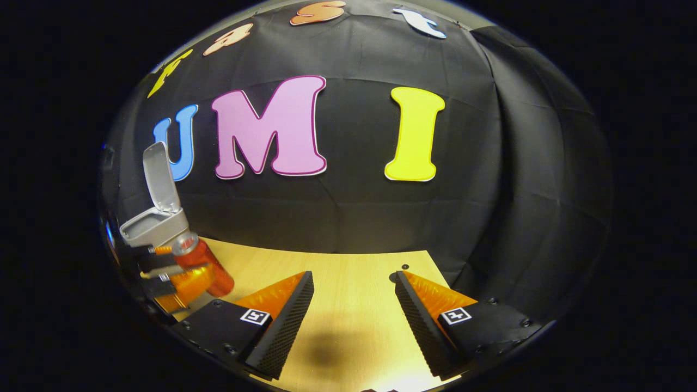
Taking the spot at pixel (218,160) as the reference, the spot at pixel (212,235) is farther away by 0.145m.
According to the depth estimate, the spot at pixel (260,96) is 0.344m from the camera.
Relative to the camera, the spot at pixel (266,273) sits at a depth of 0.456m.
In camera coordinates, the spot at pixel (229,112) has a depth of 0.351m.
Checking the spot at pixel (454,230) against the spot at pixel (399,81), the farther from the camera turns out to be the spot at pixel (454,230).
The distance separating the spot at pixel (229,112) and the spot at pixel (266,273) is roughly 0.565m.
